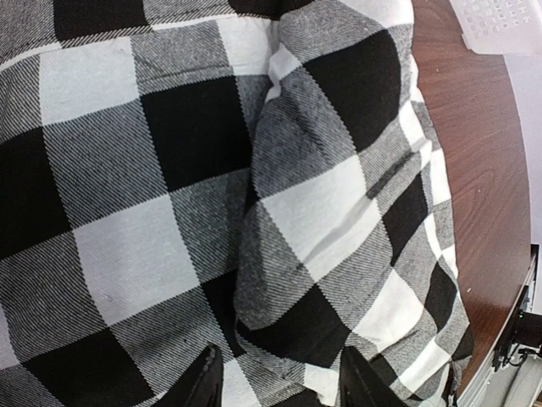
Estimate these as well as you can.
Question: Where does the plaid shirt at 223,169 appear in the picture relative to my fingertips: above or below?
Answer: Above

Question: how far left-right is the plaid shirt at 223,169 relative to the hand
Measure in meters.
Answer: Left: 0.023 m

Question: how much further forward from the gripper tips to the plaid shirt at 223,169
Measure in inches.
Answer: 1.7 in

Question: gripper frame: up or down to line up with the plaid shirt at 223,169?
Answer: Up

